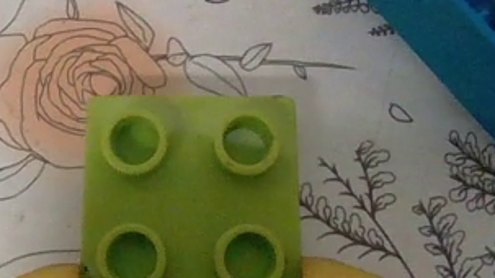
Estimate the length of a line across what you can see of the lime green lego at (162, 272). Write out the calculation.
Physical size ≈ 3.0 cm
Edges: (80, 272), (301, 272)
Size in pixels = 301 - 80 = 221 px
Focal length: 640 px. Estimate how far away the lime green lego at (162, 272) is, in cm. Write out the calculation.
Distance from the camera = focal length * physical size / size in pixels = 640 * 3.0 / 221 = 8.7 cm
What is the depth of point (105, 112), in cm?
9.3
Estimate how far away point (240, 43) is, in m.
0.109
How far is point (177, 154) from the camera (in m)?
0.091
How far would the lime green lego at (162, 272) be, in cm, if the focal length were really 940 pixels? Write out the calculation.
Distance from the camera = focal length * physical size / size in pixels = 940 * 3.0 / 221 = 12.8 cm
